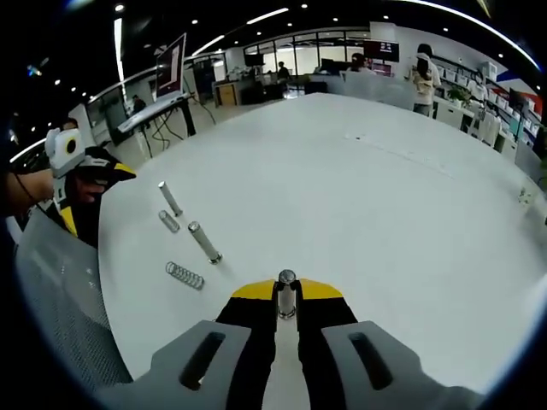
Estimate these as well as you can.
Q: I want to know how far pixel (258,153) is from the camera. Roughly is fine.
A: ~38 centimeters
Q: what's the real distance pixel (258,153) to pixel (383,314)
Roughly is fine.
A: ~36 centimeters
Q: Measure how much further back pixel (214,207) is relative to pixel (383,314). Roughly is fine.
A: ~14 centimeters
Q: Could you estimate how far pixel (291,346) is from the camera? Roughly is fine.
A: ~11 centimeters
Q: Please report the distance between the lens and pixel (307,120). Roughly is fine.
A: ~53 centimeters
Q: Is pixel (379,136) in front of pixel (146,218), as seen from the camera? (Y/N)
A: N
Q: If you measured straight from pixel (214,207) to pixel (307,120) with a ruler, what would you get? Roughly is fine.
A: ~42 centimeters
